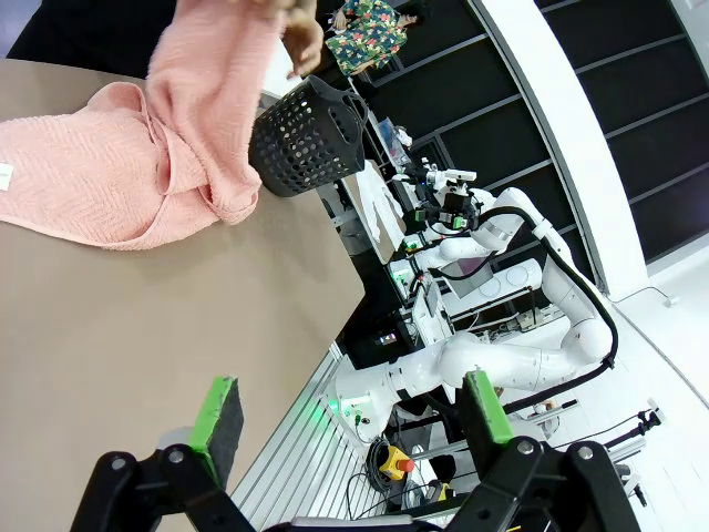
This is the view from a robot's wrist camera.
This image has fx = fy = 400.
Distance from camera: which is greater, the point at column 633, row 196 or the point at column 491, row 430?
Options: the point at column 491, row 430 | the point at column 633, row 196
the point at column 633, row 196
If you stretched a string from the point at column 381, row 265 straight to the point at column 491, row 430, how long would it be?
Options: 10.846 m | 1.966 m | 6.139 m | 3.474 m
1.966 m
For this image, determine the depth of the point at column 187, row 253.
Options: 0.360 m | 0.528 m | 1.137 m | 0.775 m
0.528 m
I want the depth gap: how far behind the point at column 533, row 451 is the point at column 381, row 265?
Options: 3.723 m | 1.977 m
1.977 m
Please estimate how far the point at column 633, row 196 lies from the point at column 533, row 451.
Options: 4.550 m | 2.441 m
4.550 m
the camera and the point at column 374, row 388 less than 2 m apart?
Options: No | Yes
Yes
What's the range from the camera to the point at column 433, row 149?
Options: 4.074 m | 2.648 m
4.074 m
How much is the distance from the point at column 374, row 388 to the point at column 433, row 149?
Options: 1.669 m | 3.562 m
3.562 m
